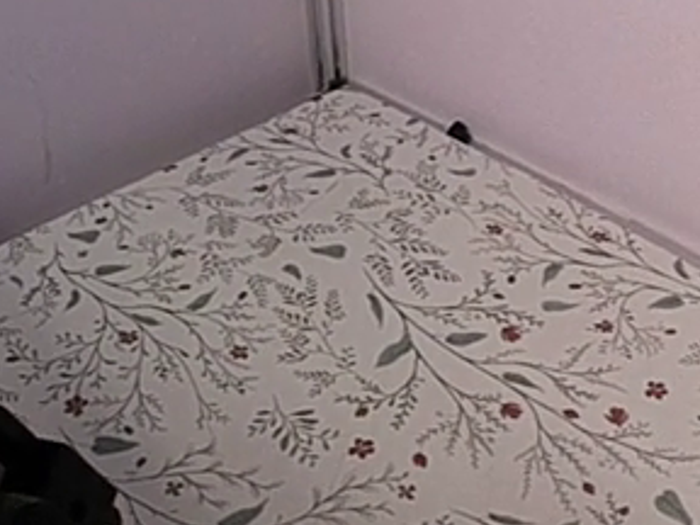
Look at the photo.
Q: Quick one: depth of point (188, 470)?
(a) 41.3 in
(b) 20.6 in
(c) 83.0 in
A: b
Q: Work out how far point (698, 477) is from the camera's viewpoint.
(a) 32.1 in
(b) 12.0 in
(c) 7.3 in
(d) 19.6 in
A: d
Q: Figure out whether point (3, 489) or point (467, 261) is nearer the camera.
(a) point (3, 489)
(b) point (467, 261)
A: a
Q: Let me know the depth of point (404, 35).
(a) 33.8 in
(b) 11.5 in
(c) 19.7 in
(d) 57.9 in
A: a
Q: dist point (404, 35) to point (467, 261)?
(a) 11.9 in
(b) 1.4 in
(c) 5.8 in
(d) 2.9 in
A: a
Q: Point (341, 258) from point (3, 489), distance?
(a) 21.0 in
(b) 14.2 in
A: a
